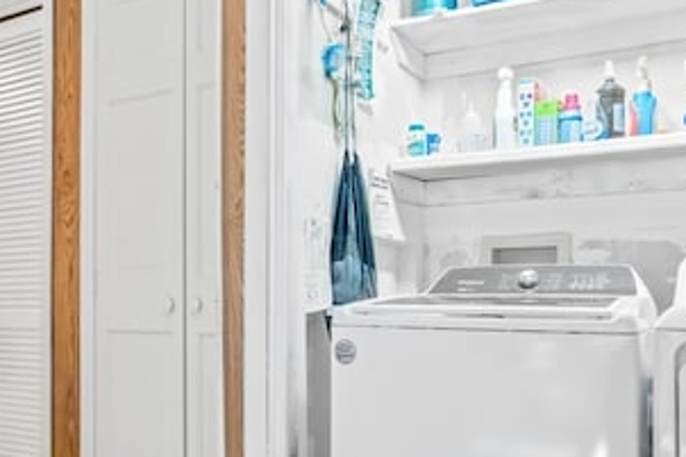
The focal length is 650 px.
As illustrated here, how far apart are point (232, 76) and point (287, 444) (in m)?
0.90

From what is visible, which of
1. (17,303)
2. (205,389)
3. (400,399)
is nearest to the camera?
(400,399)

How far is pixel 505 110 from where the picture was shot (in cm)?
218

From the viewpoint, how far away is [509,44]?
91.0 inches

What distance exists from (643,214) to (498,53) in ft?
2.48

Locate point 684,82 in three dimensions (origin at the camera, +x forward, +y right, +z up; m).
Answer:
(2.01, 1.05, 0.43)

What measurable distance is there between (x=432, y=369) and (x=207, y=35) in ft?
4.65

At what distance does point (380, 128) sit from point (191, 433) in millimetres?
1179

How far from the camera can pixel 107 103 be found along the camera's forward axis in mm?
2453

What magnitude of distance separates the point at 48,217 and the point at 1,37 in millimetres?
817

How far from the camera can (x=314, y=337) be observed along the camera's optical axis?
1863mm

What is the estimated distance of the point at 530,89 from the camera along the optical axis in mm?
2156

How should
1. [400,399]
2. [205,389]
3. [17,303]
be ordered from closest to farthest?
[400,399] → [205,389] → [17,303]

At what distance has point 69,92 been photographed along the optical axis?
2.56m

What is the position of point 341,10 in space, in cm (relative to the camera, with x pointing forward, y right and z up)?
(202, 0, 63)

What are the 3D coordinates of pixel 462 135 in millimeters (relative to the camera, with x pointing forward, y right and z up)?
(2246, 408, 304)

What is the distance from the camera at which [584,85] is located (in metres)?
2.20

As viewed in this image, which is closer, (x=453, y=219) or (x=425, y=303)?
(x=425, y=303)

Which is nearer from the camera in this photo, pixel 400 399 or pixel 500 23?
pixel 400 399

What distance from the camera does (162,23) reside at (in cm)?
237

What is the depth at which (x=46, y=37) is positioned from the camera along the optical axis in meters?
2.63

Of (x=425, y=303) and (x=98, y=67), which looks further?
(x=98, y=67)

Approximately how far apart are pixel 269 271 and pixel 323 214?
344 millimetres
